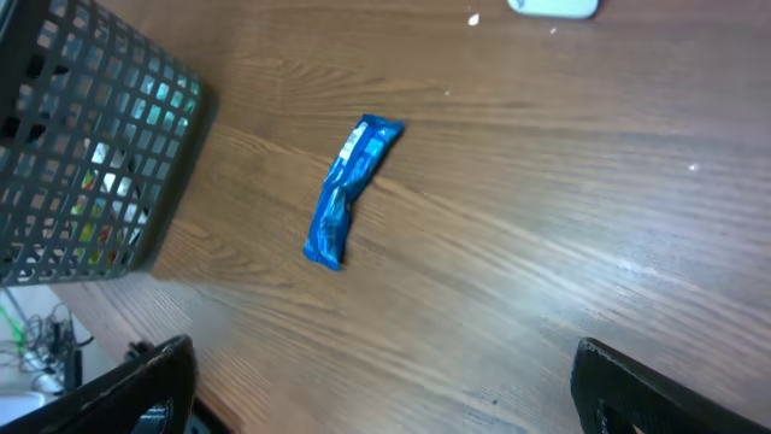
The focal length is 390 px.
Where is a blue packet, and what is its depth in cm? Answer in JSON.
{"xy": [349, 188], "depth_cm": 44.9}
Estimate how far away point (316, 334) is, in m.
0.464
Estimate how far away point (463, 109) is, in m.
0.430
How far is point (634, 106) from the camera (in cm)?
35.0
